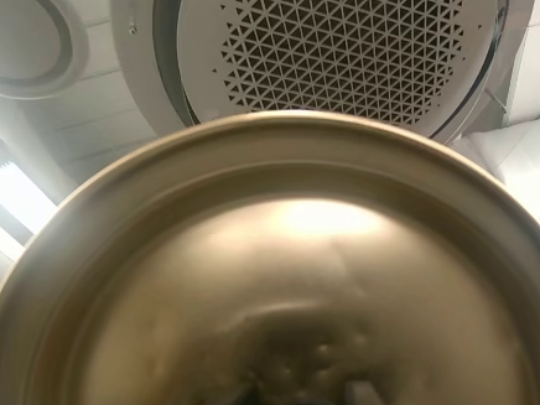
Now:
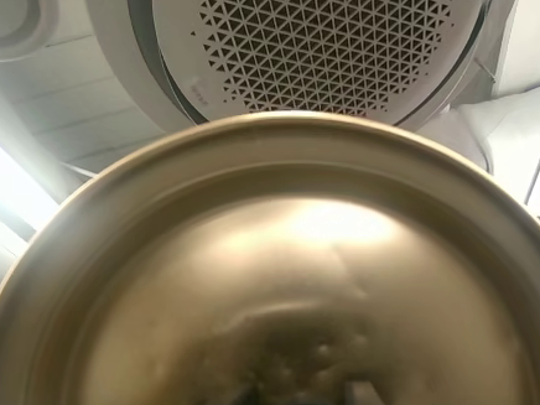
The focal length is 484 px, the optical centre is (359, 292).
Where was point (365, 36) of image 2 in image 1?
[379, 71]
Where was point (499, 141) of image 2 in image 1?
[512, 170]
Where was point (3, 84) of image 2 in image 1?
[32, 118]
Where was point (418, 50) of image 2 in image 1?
[430, 83]
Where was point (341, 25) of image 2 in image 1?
[355, 61]
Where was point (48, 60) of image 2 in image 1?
[76, 94]
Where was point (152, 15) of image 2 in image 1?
[177, 54]
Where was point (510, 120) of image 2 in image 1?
[522, 147]
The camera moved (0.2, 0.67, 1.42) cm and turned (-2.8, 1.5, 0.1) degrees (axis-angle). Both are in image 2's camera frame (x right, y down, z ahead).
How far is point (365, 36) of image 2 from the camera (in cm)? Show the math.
Match in image 1: (379, 71)
Lens distortion: small
With the camera's turn undone = (379, 71) rotated by (2.8, -1.5, -0.1) degrees = (366, 42)
Disparity in y = 42 - 36 = 6 px, too small to triangulate
Depth by eye ≈ 104.9 cm
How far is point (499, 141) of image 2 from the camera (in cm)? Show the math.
Match in image 1: (512, 170)
Lens distortion: small
With the camera's turn undone = (512, 170) rotated by (2.8, -1.5, -0.1) degrees = (500, 145)
Disparity in y = 145 - 141 = 4 px, too small to triangulate
Depth by eye ≈ 207.9 cm
